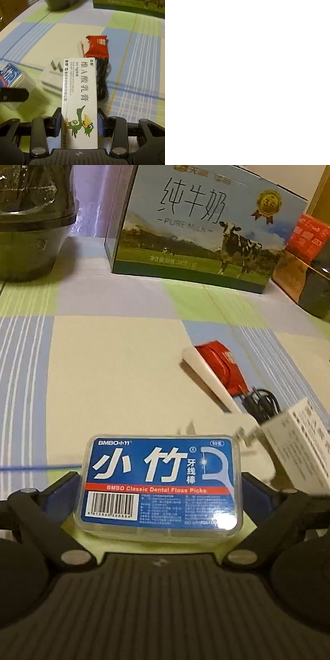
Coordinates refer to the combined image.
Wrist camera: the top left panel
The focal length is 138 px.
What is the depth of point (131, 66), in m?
0.243
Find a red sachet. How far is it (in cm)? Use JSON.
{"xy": [97, 45], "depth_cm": 26.2}
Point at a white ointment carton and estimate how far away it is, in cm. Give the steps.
Position in the image: (79, 98)
Endpoints: (62, 103), (96, 103)
Size in the image = 96 - 62 = 34 px
Real size ≈ 3.4 cm
Distance = focal length * real size / size in the image = 138 * 3.4 / 34 = 13.8 cm
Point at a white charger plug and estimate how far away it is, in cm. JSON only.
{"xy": [53, 76], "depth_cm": 21.8}
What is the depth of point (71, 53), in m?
0.285
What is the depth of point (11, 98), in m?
0.148
